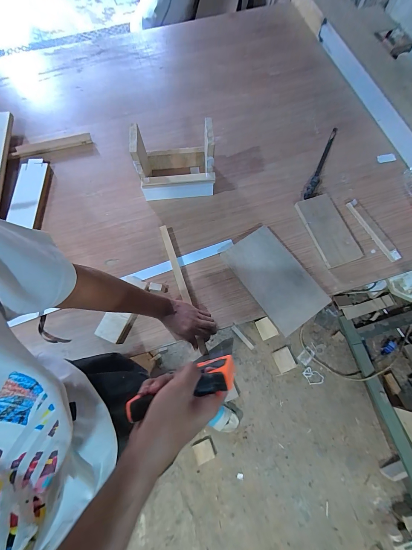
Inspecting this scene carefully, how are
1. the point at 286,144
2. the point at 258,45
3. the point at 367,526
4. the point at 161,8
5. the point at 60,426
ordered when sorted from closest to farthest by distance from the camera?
the point at 60,426 → the point at 286,144 → the point at 258,45 → the point at 367,526 → the point at 161,8

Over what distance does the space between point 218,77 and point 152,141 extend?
0.365 metres

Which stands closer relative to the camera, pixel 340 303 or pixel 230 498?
pixel 230 498

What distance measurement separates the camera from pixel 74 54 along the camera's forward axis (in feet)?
3.002

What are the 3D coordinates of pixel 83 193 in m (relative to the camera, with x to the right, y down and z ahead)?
(-0.368, -0.245, 0.747)

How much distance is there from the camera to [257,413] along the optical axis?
3.968 ft

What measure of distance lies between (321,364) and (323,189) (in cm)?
91.3

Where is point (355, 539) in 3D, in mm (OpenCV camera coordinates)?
(617, 1096, 1028)

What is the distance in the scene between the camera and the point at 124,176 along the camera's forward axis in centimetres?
75.3

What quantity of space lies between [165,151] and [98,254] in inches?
13.69

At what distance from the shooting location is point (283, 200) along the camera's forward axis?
0.726m

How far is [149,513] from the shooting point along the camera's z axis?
108.4cm

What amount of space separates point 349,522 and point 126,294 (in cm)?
140.5

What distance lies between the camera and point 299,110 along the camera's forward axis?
0.851m

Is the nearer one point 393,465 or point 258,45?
point 258,45

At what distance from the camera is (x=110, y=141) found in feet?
2.616

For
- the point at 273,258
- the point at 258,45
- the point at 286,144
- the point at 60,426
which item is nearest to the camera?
the point at 60,426

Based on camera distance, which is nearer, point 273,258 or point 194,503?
point 273,258

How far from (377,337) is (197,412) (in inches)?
55.09

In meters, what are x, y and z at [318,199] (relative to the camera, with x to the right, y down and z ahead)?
(0.317, -0.212, 0.698)

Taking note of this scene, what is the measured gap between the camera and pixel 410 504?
3.383 feet

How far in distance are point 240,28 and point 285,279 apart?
3.303 feet

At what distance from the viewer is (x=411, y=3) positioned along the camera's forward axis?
37.52 inches
